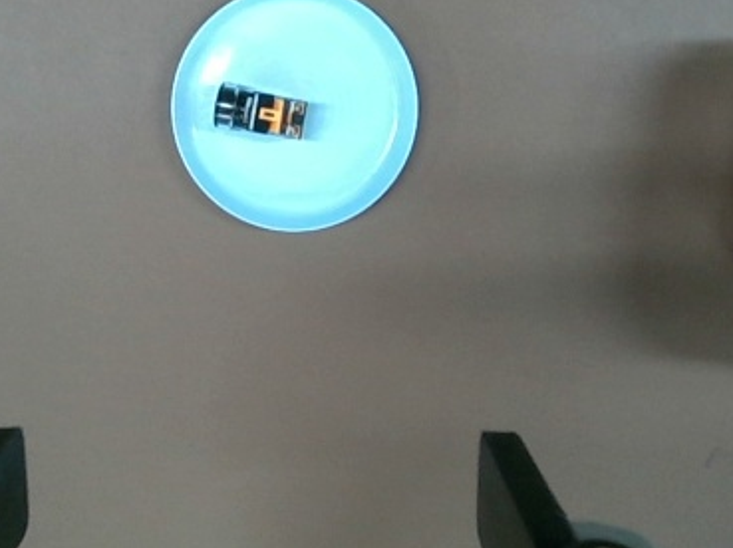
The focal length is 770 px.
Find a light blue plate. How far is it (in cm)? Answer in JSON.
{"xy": [308, 44], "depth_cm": 58.9}
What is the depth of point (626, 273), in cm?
61.6
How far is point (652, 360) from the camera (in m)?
0.624
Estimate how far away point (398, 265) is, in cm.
61.4
